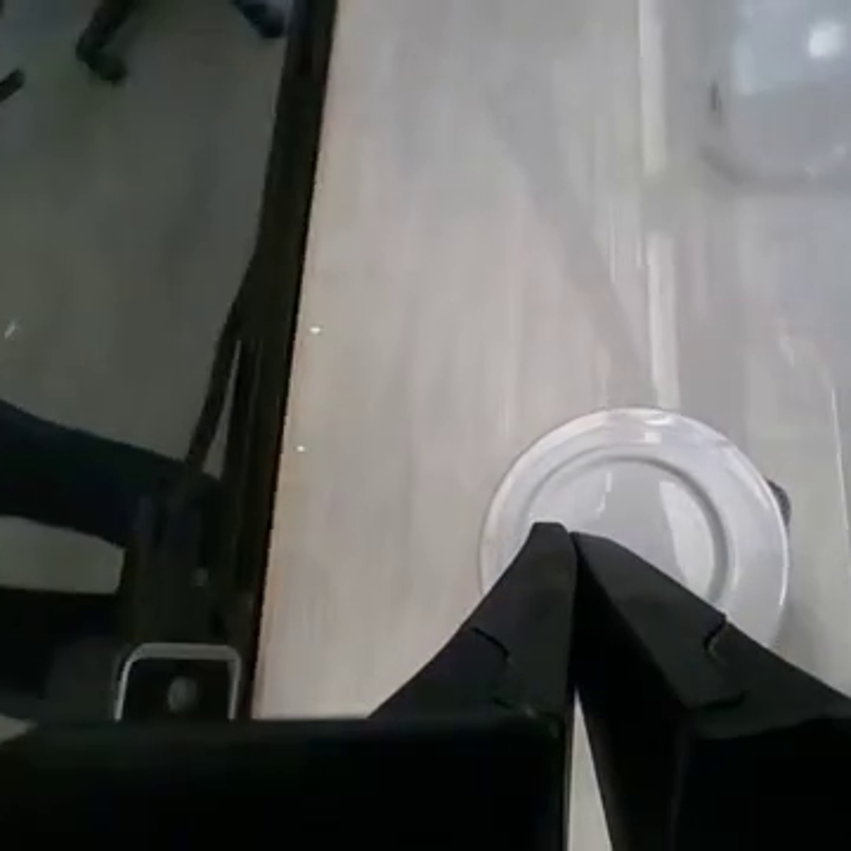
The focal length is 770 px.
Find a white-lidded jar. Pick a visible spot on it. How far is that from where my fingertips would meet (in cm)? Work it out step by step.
Where the fingertips would meet: pixel (575, 560), depth ≈ 10.9 cm
White-lidded jar: pixel (641, 511), depth ≈ 19.8 cm
Forward = object depth − fingertip depth = 19.8 − 10.9 = 8.9 cm
Right of the fingertips ≈ 2.6 cm
Down from the fingertips ≈ 0.3 cm
Straight-line distance = √(forward² + right² + down²) = √(8.9² + 2.6² + 0.3²) = 9.3 cm
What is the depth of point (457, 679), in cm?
6.4
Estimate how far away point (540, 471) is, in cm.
20.8
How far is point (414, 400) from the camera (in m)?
0.224
